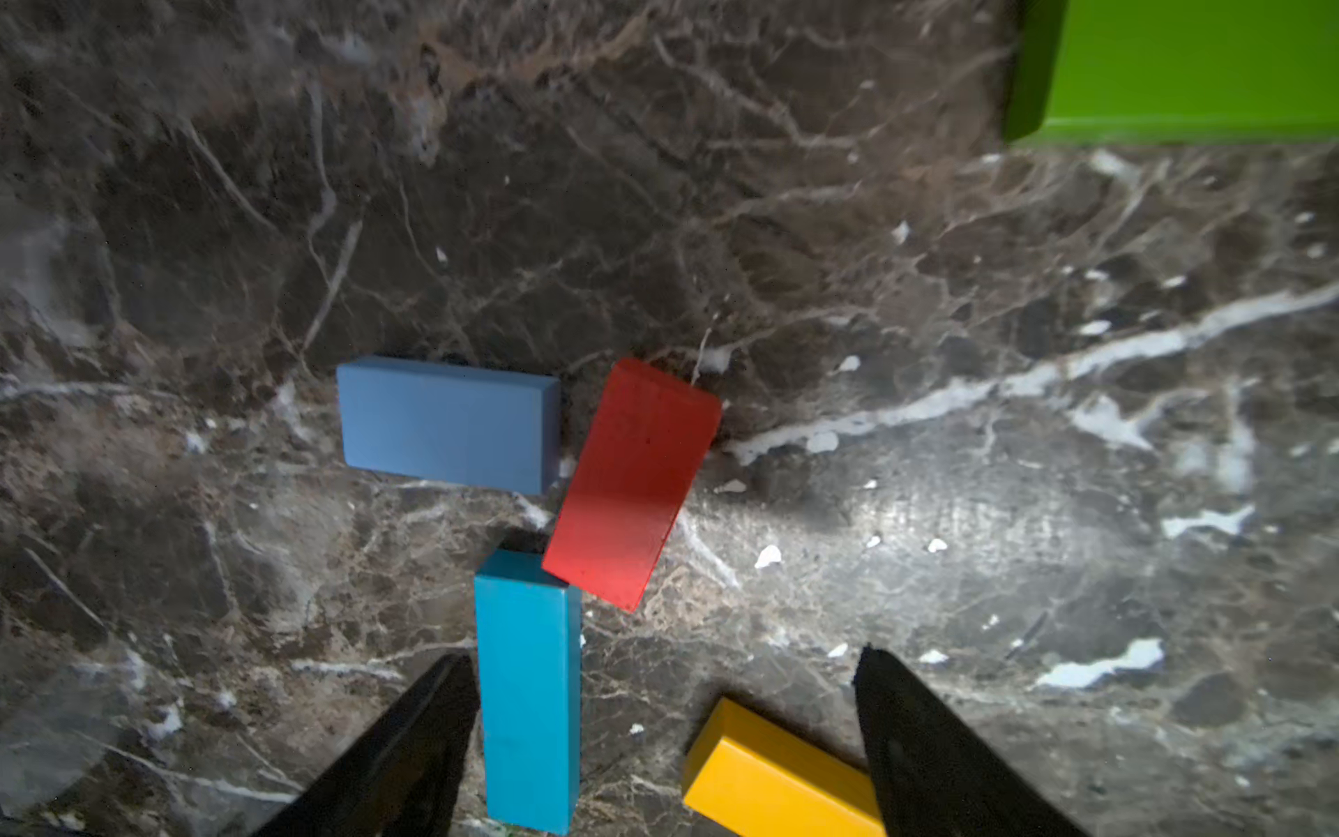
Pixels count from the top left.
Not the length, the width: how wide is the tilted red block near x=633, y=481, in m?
0.029 metres

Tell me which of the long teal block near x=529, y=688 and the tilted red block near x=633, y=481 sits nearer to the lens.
The tilted red block

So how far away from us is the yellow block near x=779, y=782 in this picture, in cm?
14.0 centimetres

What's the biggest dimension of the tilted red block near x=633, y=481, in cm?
6.4 centimetres

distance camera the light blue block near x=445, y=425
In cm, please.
12.8 centimetres

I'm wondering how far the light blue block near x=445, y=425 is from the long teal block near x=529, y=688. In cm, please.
8.2 centimetres

